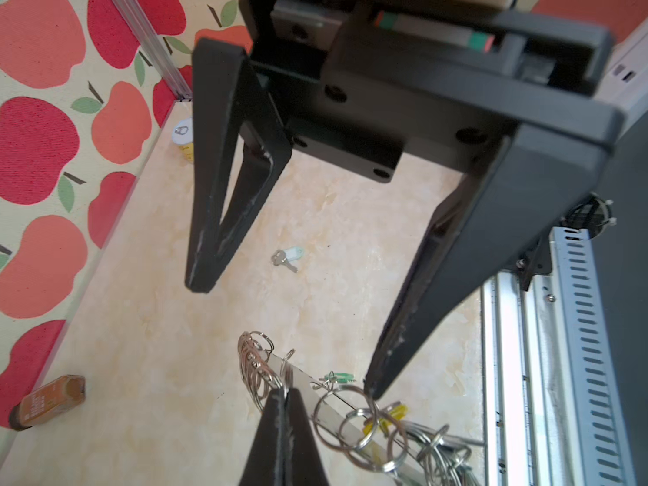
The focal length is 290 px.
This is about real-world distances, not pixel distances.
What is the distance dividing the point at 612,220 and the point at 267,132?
54.3 cm

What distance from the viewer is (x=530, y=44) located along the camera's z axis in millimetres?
80

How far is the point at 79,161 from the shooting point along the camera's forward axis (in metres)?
0.539

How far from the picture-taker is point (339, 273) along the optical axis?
19.18 inches

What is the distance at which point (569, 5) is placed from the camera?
0.530 metres

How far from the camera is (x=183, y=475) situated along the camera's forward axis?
15.68 inches

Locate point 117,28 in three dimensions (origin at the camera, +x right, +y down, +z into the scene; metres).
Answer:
(-0.466, -0.453, 0.585)

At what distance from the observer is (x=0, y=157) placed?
0.413 m

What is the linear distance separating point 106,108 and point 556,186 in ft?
2.584

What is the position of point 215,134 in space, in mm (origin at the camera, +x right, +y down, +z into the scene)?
(-35, -32, 88)

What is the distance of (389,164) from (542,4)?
625mm

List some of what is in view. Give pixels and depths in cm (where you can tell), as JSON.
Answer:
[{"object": "table", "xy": [152, 341], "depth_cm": 48.1}, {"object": "yellow tag", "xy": [395, 413]}, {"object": "keys", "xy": [282, 259], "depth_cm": 50.8}]

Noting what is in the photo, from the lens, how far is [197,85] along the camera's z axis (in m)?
0.086

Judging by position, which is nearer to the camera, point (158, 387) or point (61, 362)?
point (158, 387)

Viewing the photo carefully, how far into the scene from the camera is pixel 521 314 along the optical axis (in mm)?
439

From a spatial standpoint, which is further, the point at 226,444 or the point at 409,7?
the point at 226,444

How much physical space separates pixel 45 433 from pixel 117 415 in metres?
0.138

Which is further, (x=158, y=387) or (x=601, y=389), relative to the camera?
(x=158, y=387)
